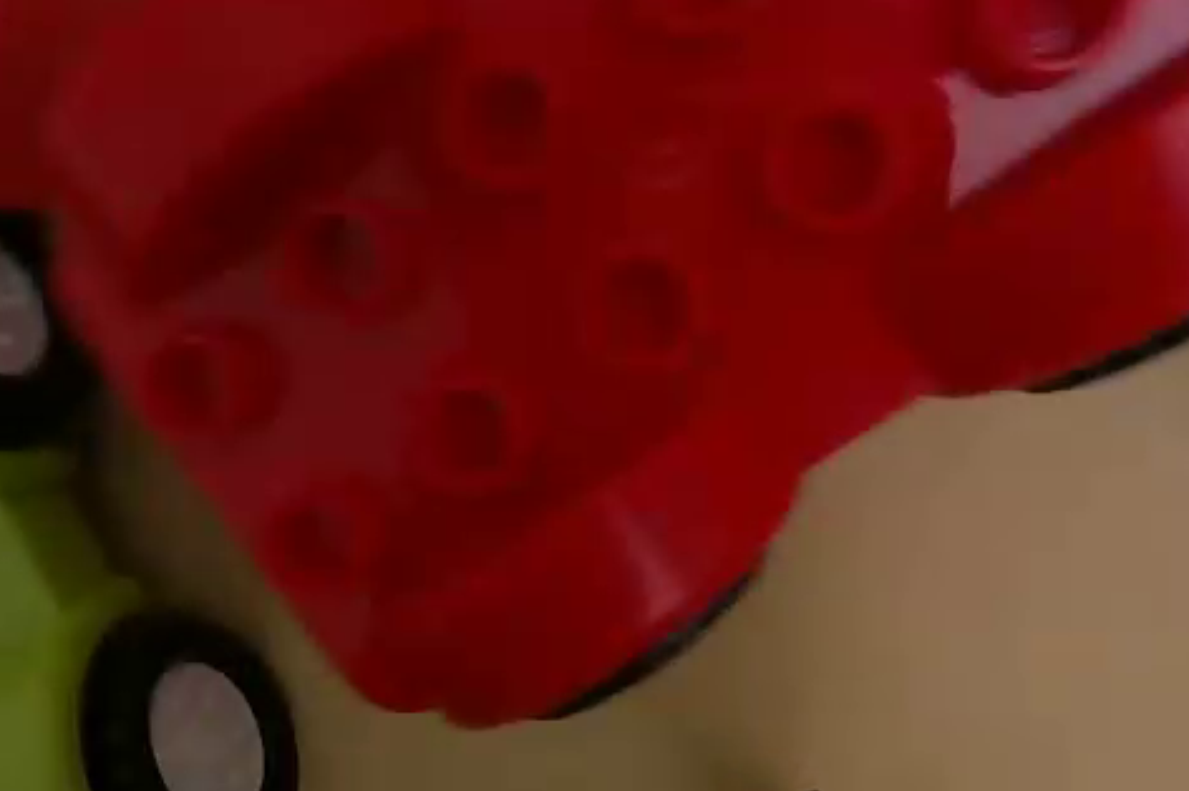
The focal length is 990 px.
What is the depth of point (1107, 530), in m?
0.091
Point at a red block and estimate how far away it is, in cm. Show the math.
Pixel: (552, 386)
Endpoints: (74, 316), (1185, 316)
Size in the image = 1185 − 74 = 1111 px
Physical size ≈ 8.0 cm
Depth = focal length × physical size ÷ size in the image = 990 × 8.0 ÷ 1111 = 7.1 cm
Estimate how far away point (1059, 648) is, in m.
0.094
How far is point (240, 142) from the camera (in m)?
0.068
